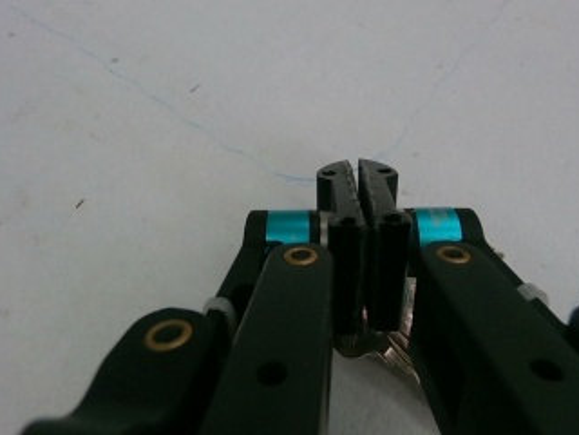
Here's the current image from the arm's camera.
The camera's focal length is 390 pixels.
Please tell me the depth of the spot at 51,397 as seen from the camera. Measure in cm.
10.5
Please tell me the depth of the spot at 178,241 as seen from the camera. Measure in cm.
12.3
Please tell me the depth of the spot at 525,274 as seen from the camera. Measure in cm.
11.1
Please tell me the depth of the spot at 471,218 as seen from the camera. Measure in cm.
8.6
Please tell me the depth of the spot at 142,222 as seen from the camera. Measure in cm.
12.8
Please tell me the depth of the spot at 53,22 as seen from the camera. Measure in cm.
17.8
